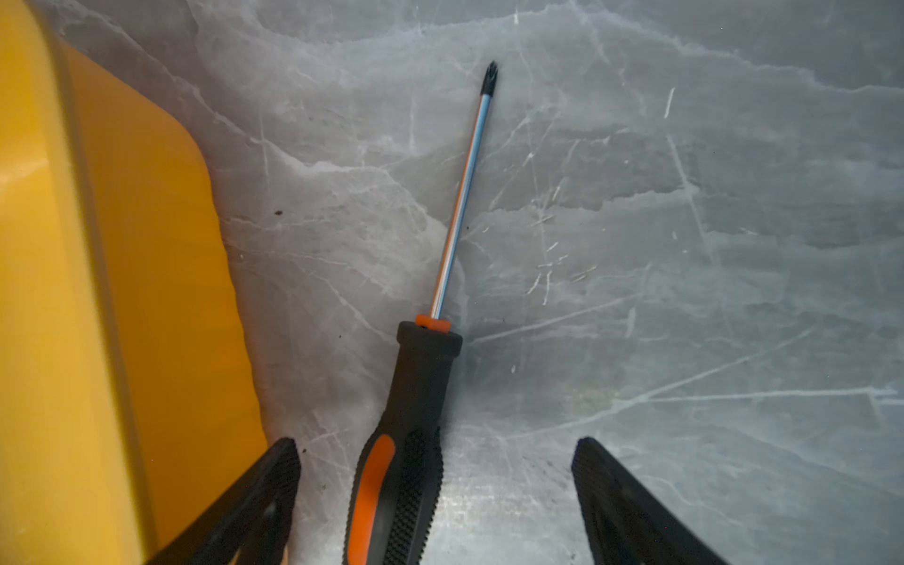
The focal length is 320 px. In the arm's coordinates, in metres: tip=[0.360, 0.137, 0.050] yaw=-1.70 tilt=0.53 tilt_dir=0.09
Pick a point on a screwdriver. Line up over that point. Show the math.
Screwdriver: at (400, 464)
Where the gripper would land: (451, 411)
Offset right in the picture ~ -0.014 m
Offset up in the picture ~ -0.007 m
Picture right, in the arm's axes = (cos(yaw), sin(yaw)) = (cos(-1.70), sin(-1.70)) = (-0.129, -0.992)
Picture up, in the arm's axes = (-sin(yaw), cos(yaw)) = (0.992, -0.129)
Move = offset right * picture right + offset up * picture up = -0.014 * (-0.129, -0.992) + (-0.007) * (0.992, -0.129) = (-0.005, 0.015) m
Goal = tip + move = (0.360, 0.137) + (-0.005, 0.015) = (0.355, 0.152) m
Distance to move = sqrt((-0.005)**2 + 0.015**2) = 0.016 m
Lined up before moving (within 0.02 m)? 0.016 < 0.02, so yes
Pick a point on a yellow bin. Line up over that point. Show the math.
Yellow bin: at (130, 415)
Where the gripper would land: (451, 411)
Offset right in the picture ~ -0.073 m
Offset up in the picture ~ 0.018 m
Picture right, in the arm's axes = (cos(yaw), sin(yaw)) = (cos(-1.70), sin(-1.70)) = (-0.129, -0.992)
Picture up, in the arm's axes = (-sin(yaw), cos(yaw)) = (0.992, -0.129)
Move = offset right * picture right + offset up * picture up = -0.073 * (-0.129, -0.992) + 0.018 * (0.992, -0.129) = (0.027, 0.070) m
Goal = tip + move = (0.360, 0.137) + (0.027, 0.070) = (0.387, 0.207) m
Distance to move = sqrt(0.027**2 + 0.070**2) = 0.075 m
Lined up before moving (within 0.02 m)? 0.075 >= 0.02, so no
